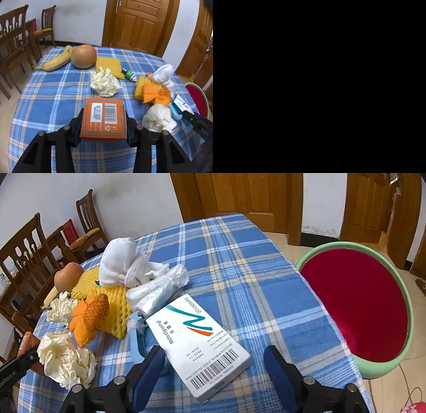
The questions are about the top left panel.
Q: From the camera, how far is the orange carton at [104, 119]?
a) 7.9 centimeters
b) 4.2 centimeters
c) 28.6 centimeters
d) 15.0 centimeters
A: a)
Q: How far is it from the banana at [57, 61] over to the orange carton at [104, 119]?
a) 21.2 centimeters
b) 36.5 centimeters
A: a)
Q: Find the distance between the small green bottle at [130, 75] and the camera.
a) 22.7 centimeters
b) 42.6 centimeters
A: a)
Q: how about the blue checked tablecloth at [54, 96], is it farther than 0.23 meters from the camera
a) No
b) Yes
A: a)
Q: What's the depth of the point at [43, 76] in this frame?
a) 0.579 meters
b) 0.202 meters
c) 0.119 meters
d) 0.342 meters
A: b)
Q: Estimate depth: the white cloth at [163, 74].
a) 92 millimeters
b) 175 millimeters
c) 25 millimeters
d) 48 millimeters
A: b)
